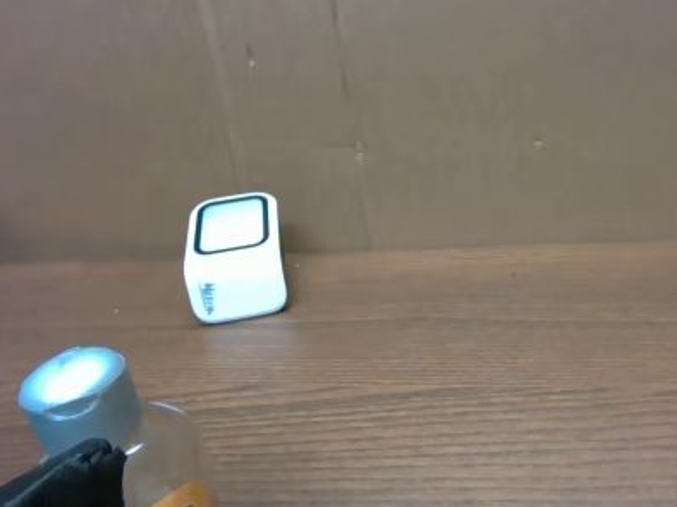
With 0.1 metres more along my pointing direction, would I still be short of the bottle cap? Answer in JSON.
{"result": false}
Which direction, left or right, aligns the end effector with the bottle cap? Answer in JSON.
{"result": "left"}
